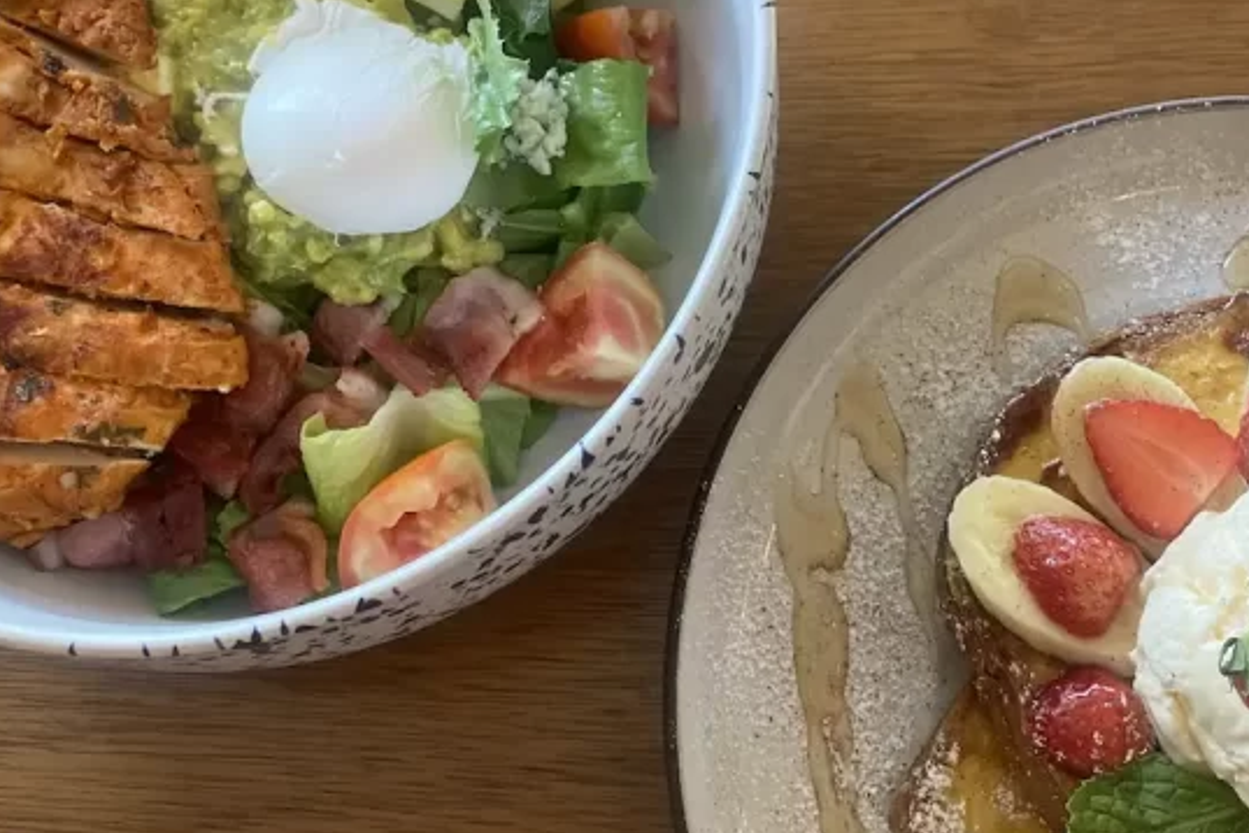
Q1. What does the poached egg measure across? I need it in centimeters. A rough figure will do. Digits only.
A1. 5

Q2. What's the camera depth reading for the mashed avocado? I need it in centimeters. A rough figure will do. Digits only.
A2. 53

